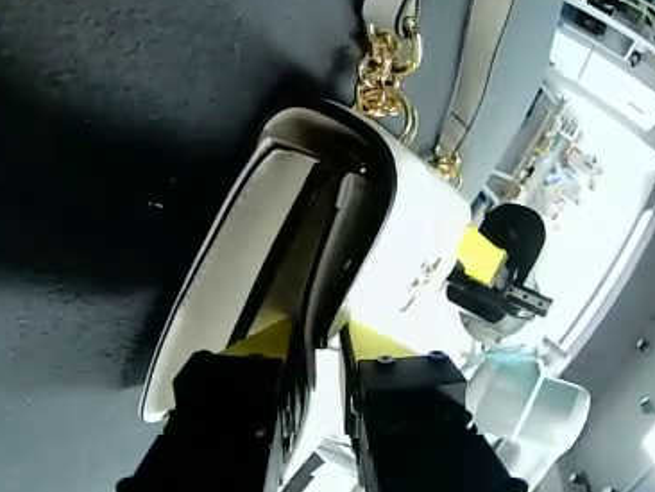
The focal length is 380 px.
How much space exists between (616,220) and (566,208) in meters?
0.843

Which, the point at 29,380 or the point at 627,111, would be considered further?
the point at 627,111

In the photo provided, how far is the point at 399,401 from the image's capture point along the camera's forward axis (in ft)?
0.253

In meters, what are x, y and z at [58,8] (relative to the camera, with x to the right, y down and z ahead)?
(-0.043, -0.036, 0.040)

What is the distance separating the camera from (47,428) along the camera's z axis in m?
0.107

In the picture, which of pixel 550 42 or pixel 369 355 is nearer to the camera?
pixel 369 355

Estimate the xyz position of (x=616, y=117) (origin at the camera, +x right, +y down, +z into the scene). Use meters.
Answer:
(4.021, -1.580, 3.878)

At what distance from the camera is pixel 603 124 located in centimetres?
413.0

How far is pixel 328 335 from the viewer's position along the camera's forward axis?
108mm

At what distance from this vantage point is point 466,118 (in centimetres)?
21.5

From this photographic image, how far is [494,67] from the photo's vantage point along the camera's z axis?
255 mm

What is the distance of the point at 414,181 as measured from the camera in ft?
0.353

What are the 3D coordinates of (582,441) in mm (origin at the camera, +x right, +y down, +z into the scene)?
(3586, 2963, 3983)

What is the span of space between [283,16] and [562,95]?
220.31 inches

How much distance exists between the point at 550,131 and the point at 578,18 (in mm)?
1721

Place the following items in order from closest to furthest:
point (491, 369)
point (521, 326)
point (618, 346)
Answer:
point (521, 326), point (491, 369), point (618, 346)

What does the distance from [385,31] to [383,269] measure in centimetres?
7.2

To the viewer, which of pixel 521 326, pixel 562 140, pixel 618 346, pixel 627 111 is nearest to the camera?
pixel 521 326

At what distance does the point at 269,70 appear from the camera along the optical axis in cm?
8.8

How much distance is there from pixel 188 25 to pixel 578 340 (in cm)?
598.3

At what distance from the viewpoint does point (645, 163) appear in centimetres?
395.3

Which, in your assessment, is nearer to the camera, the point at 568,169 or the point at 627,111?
the point at 627,111

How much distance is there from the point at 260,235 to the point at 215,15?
0.195 feet
